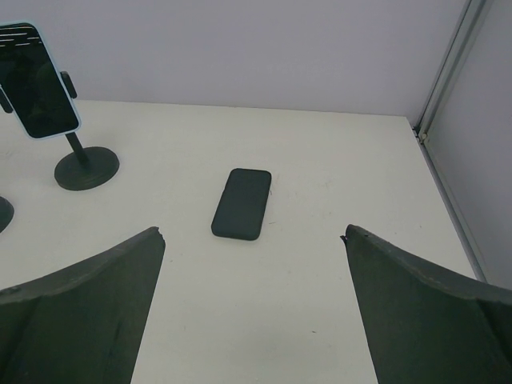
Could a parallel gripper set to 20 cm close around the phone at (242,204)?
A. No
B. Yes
B. Yes
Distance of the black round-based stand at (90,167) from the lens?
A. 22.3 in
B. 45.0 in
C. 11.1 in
A. 22.3 in
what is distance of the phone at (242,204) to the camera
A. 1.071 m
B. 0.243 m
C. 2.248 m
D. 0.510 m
D. 0.510 m
